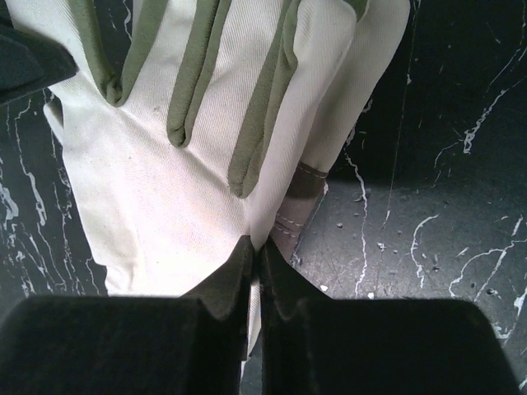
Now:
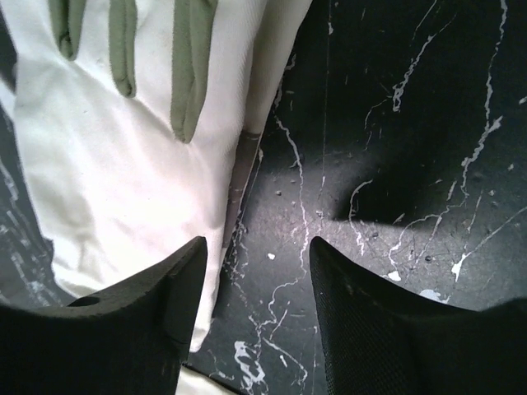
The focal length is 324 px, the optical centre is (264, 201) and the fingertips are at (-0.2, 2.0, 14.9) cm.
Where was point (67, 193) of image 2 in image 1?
[116, 228]
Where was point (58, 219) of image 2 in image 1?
[108, 249]
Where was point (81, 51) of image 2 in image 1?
[133, 99]
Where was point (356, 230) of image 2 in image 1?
[417, 263]
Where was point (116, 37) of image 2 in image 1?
[182, 89]
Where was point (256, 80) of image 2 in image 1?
[331, 124]
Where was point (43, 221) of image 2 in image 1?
[94, 251]
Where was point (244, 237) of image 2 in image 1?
[297, 268]
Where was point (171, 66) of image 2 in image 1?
[242, 121]
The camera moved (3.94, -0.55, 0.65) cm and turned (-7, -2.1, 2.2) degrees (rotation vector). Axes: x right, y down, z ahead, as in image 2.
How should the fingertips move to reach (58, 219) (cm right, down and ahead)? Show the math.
Same point in image 1: (108, 249)
Lens distortion: small
Without the rotation = (108, 249) rotated by (7, 2.1, -2.2) degrees = (125, 214)
Disparity in x = 125 - 58 = 67 px
Pixels from centre = 125 - 264 = -139 px
Depth = (focal length * move right - pixels from centre * move ahead) / disparity = (324 * 3.94 - (-139) * 0.65) / 67 = (1276.56 - (-90.35)) / 67 = 1366.91 / 67 = 20.4 cm
Right of the camera = (x - centre x) * depth / focal length = (58 - 264) * 20.4 / 324 = -13.0 cm
Down from the camera = (y - centre y) * depth / focal length = (219 - 201) * 20.4 / 324 = 1.1 cm
From the fingertips = (right, down, depth) - fingertips = (-13.0, 1.1, 20.4) - (-0.2, 2.0, 14.9) = (-12.8, -0.9, 5.5) cm
Between the fingers? no
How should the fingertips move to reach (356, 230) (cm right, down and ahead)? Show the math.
Same point in image 1: (417, 263)
Lens distortion: small
Without the rotation = (417, 263) rotated by (7, 2.1, -2.2) degrees = (431, 217)
Disparity in x = 431 - 356 = 75 px
Pixels from centre = 431 - 264 = 167 px
Depth = (focal length * move right - pixels from centre * move ahead) / disparity = (324 * 3.94 - 167 * 0.65) / 75 = (1276.56 - 108.55) / 75 = 1168.01 / 75 = 15.6 cm
Right of the camera = (x - centre x) * depth / focal length = (356 - 264) * 15.6 / 324 = 4.4 cm
Down from the camera = (y - centre y) * depth / focal length = (230 - 201) * 15.6 / 324 = 1.4 cm
From the fingertips = (right, down, depth) - fingertips = (4.4, 1.4, 15.6) - (-0.2, 2.0, 14.9) = (4.6, -0.6, 0.7) cm
Between the fingers? maybe
